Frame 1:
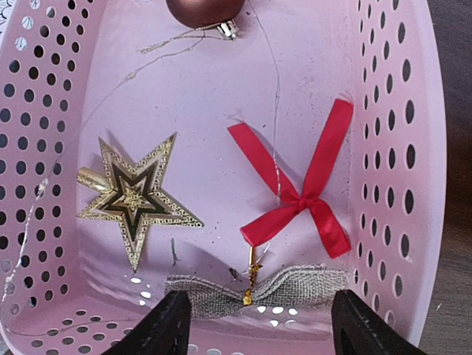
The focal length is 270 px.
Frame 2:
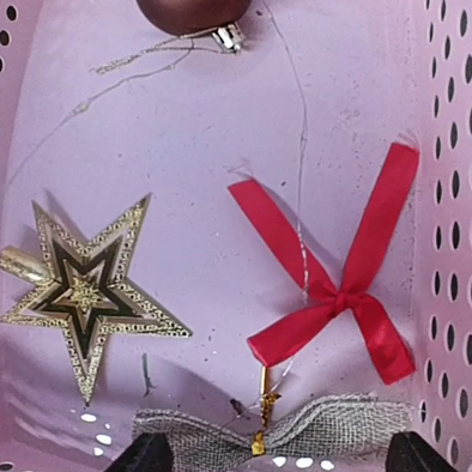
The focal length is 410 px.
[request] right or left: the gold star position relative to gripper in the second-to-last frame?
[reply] left
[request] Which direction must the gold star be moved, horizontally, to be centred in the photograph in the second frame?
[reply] right
